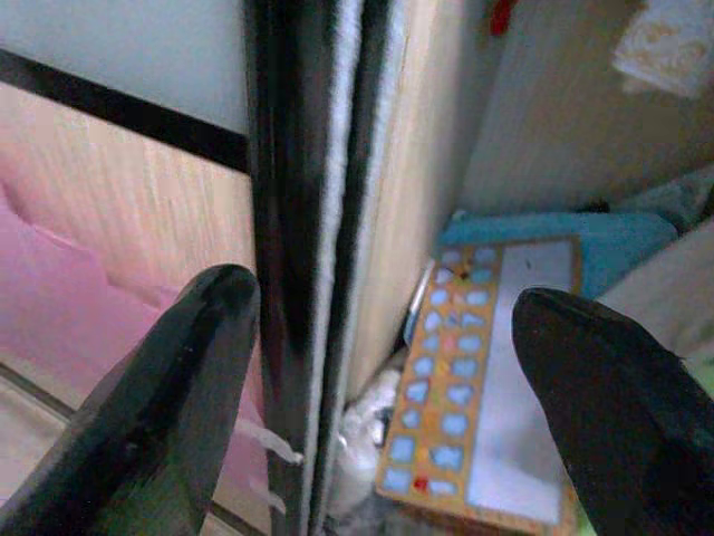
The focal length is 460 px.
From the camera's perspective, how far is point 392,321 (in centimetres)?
59.6

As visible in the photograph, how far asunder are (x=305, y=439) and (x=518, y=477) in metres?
0.26

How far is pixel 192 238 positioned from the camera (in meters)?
0.27

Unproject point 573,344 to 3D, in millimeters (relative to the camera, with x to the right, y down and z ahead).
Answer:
(38, 13, 79)

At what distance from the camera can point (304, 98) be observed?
0.18 m

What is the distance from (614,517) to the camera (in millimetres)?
69

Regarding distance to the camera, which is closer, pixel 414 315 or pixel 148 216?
pixel 148 216

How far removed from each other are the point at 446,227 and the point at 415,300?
0.494 ft

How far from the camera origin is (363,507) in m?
0.59

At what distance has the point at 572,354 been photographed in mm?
79

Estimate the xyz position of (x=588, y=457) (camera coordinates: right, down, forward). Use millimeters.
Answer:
(38, 31, 75)

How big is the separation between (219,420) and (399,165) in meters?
0.30

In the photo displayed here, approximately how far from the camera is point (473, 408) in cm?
54.9

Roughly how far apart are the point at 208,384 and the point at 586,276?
25.16 inches

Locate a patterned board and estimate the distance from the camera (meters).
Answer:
[480,380], 0.568 meters

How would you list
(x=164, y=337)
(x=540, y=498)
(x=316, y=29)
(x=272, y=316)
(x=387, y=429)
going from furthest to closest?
(x=387, y=429)
(x=540, y=498)
(x=272, y=316)
(x=316, y=29)
(x=164, y=337)

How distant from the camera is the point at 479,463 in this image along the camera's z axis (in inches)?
19.99

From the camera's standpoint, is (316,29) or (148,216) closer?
(316,29)
